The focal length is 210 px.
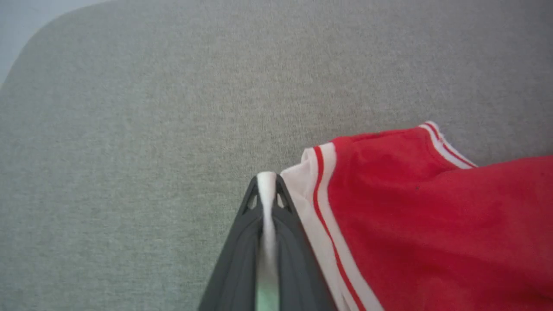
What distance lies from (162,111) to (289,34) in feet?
0.474

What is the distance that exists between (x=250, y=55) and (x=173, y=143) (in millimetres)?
108

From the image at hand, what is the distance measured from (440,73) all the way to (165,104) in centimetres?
24.8

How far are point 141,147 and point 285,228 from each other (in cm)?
15.1

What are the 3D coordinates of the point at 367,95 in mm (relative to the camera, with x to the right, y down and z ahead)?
(78, -46, 179)

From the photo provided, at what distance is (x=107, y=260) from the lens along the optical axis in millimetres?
138

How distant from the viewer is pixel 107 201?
153 millimetres

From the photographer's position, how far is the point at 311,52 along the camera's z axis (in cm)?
20.3

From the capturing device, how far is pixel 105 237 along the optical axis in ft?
0.471

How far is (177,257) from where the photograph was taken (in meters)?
0.138

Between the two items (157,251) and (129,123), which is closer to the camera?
(157,251)

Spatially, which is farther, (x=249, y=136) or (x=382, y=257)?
(x=249, y=136)

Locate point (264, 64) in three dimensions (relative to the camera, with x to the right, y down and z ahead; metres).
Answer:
(-0.010, -0.080, 0.198)

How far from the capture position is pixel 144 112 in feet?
0.600

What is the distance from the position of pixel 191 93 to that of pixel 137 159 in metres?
0.071

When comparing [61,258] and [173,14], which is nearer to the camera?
[61,258]

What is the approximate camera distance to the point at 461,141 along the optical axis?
160 millimetres

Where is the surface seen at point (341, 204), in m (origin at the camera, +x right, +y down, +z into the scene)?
(0.041, 0.034, 0.132)

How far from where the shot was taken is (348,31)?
0.707 ft

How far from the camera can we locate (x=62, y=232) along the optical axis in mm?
147

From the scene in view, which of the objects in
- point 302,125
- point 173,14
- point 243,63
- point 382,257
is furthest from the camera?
point 173,14

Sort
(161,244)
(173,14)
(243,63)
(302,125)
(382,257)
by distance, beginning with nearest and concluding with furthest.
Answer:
(382,257) < (161,244) < (302,125) < (243,63) < (173,14)

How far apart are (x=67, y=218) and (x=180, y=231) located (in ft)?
0.296
